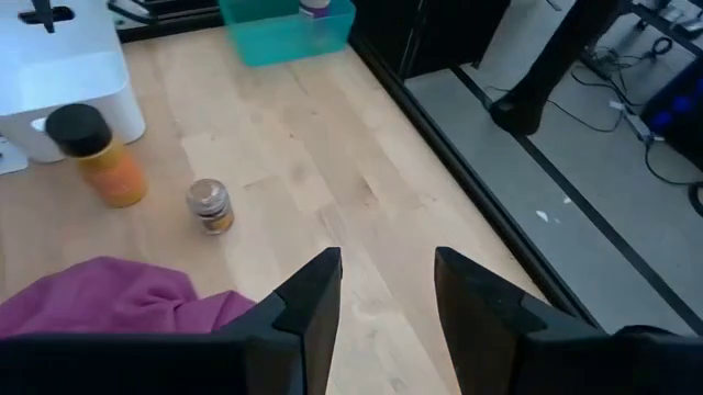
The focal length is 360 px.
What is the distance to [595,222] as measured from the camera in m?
1.556

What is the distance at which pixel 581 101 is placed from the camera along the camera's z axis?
78.45 inches

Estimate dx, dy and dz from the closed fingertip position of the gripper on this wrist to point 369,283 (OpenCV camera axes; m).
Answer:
(0.005, 0.072, 0.274)

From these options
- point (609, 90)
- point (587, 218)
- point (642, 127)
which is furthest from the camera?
point (609, 90)

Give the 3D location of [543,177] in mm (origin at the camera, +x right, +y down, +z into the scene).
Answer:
(881, -106, 1655)

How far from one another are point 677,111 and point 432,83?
4.107ft

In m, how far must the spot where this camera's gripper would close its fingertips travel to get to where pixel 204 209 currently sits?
0.284

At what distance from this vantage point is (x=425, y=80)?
6.238ft

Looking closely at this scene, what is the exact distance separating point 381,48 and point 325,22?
1195 millimetres

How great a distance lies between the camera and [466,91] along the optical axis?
74.70 inches

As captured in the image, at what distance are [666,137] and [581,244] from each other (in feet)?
3.185

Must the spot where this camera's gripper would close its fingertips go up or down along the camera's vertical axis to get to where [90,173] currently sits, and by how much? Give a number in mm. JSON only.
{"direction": "up", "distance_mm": 43}

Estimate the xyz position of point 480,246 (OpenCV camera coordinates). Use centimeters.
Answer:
(15.1, 5.6, 42.7)

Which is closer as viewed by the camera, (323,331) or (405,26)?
(323,331)

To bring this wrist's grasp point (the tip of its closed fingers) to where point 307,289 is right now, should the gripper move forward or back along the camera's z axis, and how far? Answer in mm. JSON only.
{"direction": "back", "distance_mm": 34}

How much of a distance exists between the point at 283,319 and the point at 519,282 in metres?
0.408

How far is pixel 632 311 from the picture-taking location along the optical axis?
134.8cm

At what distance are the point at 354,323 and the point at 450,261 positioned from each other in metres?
0.291

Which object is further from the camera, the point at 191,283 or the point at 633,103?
the point at 633,103

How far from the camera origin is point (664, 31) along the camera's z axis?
2.115m

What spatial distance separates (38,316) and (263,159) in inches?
10.25

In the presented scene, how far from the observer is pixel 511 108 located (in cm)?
173.8

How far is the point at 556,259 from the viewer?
1424mm

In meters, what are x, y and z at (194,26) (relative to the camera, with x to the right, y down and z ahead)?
(-0.254, -0.274, 0.558)

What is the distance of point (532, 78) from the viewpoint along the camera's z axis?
63.43 inches

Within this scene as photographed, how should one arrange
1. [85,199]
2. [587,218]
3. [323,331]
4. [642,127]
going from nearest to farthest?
[323,331] → [85,199] → [587,218] → [642,127]
